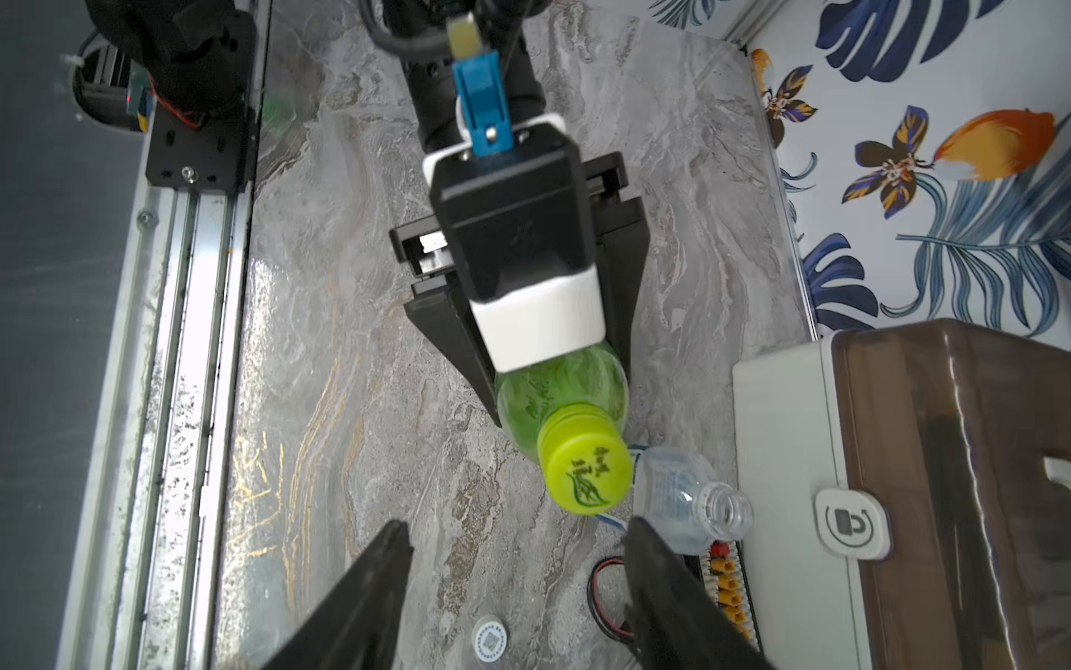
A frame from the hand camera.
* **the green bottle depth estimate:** 133 mm
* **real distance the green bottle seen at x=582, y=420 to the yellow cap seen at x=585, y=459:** 13 mm
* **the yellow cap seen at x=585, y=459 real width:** 29 mm
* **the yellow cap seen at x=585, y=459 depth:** 126 mm
